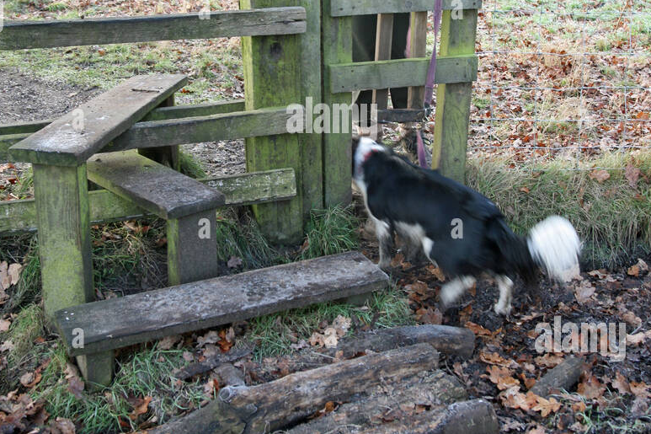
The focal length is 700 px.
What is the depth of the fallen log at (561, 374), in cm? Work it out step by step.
Endpoints: (534, 394), (585, 358)
Real size ≈ 32.5 cm
Size in the image = sqrt((585 - 534)^2 + (394 - 358)^2) = 62 px
Distance from the camera = focal length * real size / size in the image = 700 * 32.5 / 62 = 366.9 cm
